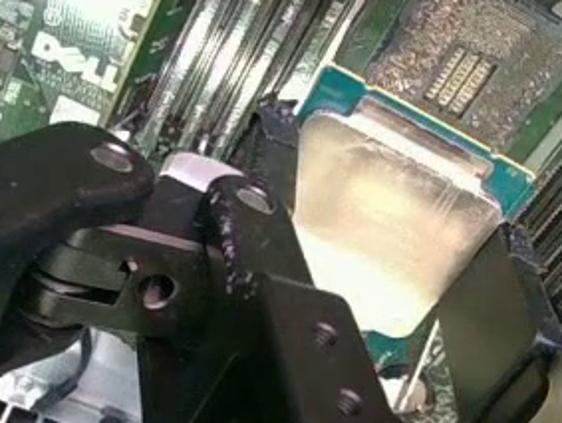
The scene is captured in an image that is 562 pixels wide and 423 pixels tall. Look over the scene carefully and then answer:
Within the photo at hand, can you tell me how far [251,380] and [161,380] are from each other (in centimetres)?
2.5

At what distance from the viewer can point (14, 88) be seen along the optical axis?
242 millimetres

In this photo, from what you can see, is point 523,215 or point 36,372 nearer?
point 523,215

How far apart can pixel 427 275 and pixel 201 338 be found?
59mm

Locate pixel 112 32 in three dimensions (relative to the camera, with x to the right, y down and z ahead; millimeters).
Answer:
(-48, -51, 231)

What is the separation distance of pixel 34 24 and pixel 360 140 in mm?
131

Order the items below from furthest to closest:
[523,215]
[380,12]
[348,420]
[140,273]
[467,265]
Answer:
[523,215] → [380,12] → [467,265] → [140,273] → [348,420]

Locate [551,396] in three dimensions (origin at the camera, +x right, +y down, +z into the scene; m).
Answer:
(0.039, 0.027, 0.110)

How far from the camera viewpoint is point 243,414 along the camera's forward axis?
0.08 metres

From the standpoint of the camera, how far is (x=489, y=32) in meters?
0.22

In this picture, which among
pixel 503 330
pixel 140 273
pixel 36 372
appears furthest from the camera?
pixel 36 372

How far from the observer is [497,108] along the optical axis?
0.23m

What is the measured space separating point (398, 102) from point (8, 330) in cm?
7.8

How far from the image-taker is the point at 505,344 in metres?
0.13

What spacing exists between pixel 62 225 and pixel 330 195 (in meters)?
0.06

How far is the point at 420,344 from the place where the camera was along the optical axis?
28.3 centimetres

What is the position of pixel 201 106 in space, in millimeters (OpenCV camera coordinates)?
(-23, -31, 238)

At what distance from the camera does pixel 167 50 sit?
223 millimetres

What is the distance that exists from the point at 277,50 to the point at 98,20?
2.01 inches

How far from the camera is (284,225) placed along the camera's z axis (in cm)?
11.1

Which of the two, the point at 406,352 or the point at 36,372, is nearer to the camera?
the point at 406,352

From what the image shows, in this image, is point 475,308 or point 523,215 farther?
point 523,215

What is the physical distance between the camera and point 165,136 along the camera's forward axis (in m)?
0.24
